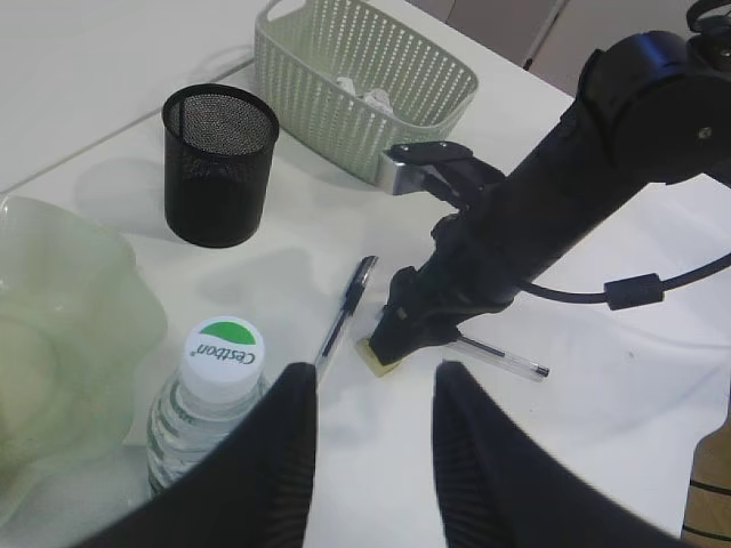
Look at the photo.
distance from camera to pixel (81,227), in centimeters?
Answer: 39.0 cm
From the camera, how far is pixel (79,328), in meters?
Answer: 0.392 m
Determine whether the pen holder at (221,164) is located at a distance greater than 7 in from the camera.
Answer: Yes
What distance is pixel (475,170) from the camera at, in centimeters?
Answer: 36.1 cm
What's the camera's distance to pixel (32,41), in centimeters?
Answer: 56.6 cm
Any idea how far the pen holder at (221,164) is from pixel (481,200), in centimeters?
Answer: 18.7 cm
